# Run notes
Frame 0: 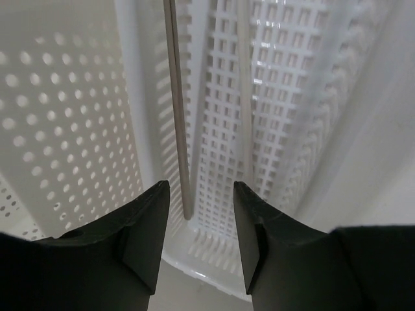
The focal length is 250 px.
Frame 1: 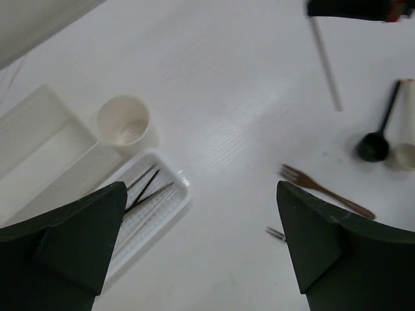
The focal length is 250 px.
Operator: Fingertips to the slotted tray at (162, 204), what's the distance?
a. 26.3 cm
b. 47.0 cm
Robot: a. 26.3 cm
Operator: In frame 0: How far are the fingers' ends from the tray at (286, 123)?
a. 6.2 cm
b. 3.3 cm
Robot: a. 6.2 cm
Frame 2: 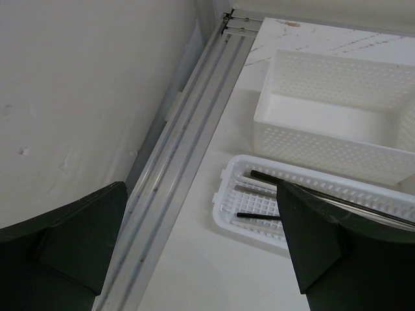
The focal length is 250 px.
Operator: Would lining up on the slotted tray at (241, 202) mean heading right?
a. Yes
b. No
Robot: a. Yes
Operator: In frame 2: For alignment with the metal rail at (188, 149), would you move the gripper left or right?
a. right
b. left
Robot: b. left
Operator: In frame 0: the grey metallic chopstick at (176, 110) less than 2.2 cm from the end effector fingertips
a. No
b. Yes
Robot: a. No
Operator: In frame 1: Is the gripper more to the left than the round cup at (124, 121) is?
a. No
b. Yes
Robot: a. No
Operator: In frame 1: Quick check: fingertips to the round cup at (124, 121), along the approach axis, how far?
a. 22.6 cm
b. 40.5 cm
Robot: a. 22.6 cm
